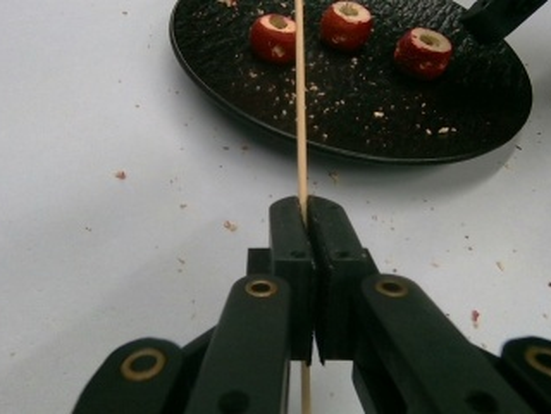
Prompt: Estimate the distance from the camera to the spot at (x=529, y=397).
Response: roughly 0.054m

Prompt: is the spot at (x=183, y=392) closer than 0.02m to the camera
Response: no

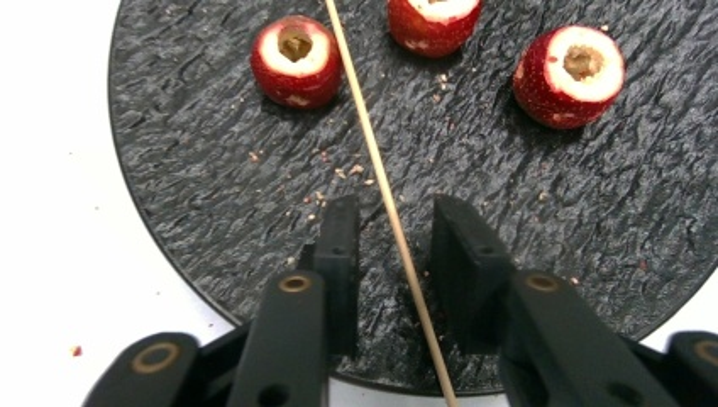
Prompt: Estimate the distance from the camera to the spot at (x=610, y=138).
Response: roughly 0.123m

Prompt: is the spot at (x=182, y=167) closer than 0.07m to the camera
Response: no

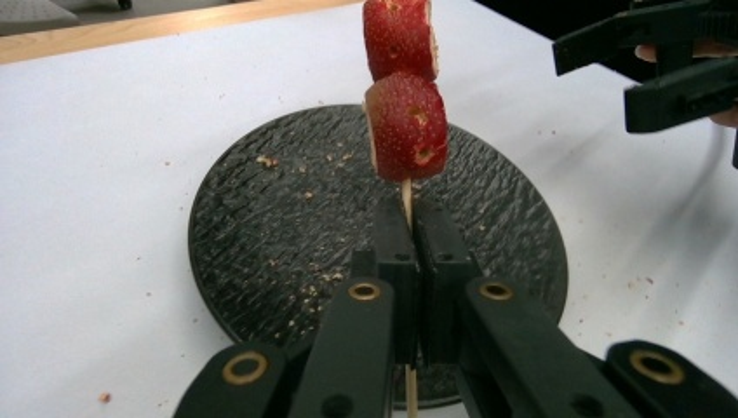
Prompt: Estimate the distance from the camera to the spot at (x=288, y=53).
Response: roughly 0.370m

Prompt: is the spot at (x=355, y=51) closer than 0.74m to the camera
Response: yes

